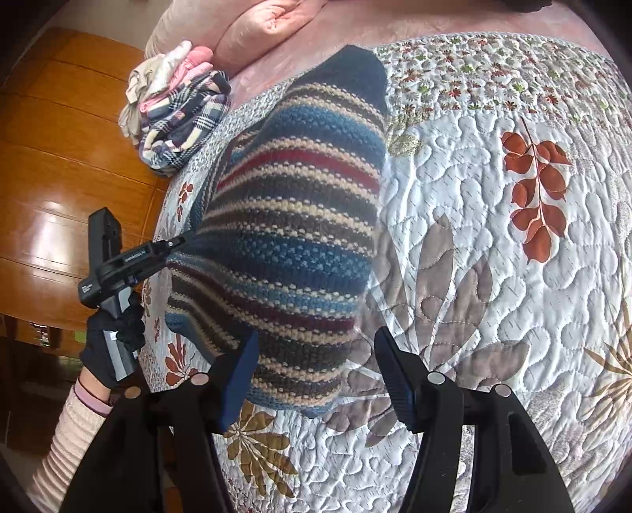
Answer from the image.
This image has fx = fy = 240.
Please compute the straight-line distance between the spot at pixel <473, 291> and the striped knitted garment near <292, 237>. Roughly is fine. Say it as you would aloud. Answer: twelve centimetres
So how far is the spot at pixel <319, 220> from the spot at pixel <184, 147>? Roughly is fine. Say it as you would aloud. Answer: fifty-four centimetres
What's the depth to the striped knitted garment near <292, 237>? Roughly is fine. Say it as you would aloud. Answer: fourteen centimetres
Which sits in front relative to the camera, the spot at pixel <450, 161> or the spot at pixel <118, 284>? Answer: the spot at pixel <450, 161>
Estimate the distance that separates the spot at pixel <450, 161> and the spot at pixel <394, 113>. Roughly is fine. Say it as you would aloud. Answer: eight centimetres
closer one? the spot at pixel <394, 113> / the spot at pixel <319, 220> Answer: the spot at pixel <319, 220>
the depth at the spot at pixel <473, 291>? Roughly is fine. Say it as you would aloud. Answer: thirteen centimetres
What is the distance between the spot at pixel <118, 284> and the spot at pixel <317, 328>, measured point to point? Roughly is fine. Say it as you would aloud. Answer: twenty-six centimetres
